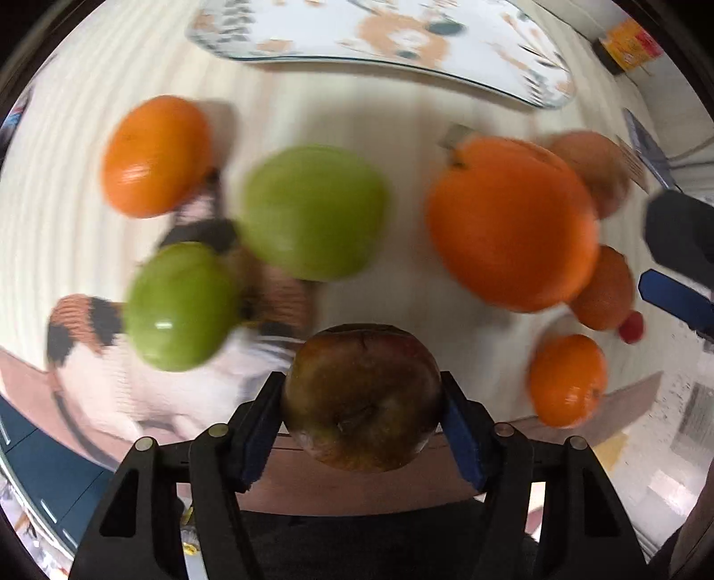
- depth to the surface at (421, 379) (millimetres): 88
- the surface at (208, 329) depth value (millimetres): 96
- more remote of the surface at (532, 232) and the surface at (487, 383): surface at (487, 383)
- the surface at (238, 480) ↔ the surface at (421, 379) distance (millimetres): 65
